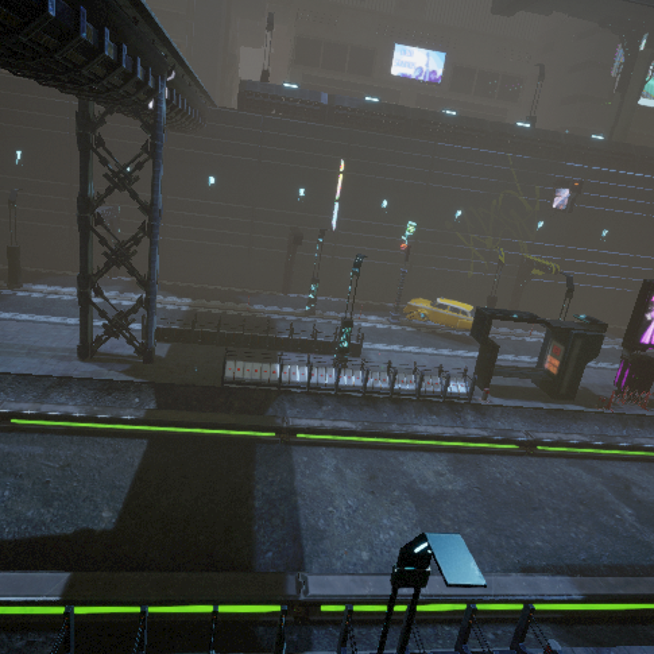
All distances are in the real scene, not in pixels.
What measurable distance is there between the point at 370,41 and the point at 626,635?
147 ft

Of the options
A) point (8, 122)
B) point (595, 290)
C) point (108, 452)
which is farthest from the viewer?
point (595, 290)

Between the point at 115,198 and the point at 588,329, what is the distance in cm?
2841

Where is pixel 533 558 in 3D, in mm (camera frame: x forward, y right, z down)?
(13399, 5927, 6615)

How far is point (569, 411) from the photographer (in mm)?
20539

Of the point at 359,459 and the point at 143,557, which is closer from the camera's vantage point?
the point at 143,557

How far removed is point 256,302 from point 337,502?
16.7 m

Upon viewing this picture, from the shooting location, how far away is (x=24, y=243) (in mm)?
27853

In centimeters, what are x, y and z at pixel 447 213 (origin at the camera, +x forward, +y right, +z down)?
(3150, 879, -845)

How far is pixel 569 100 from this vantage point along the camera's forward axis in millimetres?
42640

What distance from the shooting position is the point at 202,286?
30.1 metres

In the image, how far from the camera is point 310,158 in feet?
93.3

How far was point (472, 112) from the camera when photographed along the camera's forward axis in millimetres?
43359

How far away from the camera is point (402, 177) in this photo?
29833 millimetres

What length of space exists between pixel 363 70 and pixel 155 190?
110 feet

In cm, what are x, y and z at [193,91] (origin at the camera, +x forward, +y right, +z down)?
(2020, -665, -1176)

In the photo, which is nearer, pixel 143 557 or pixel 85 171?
pixel 143 557

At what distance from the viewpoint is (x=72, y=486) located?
42.6 ft

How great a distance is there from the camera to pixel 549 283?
34.6m

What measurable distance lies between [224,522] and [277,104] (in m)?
25.4

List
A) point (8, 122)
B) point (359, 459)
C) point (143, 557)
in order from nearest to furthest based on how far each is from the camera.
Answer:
point (143, 557)
point (359, 459)
point (8, 122)

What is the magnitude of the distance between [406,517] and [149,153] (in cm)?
1536
